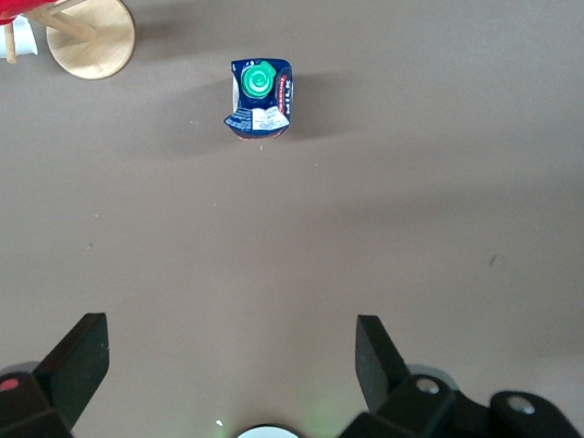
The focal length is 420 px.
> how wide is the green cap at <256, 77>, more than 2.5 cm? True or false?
true
